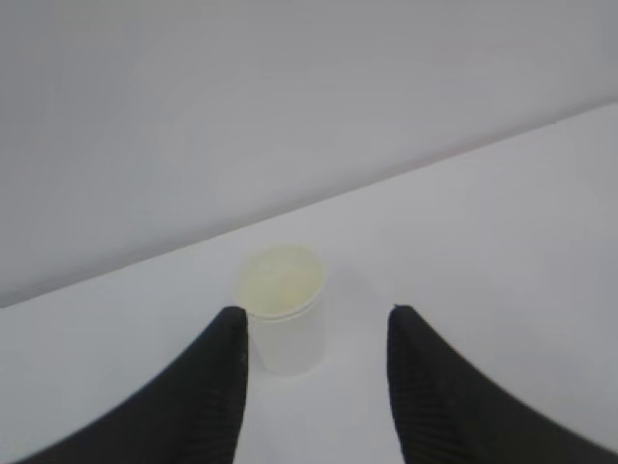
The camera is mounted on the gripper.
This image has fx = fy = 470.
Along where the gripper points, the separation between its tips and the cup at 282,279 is 22 centimeters.
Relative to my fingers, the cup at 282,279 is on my left.
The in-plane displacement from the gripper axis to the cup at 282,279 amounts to 2 centimeters left and 10 centimeters down.
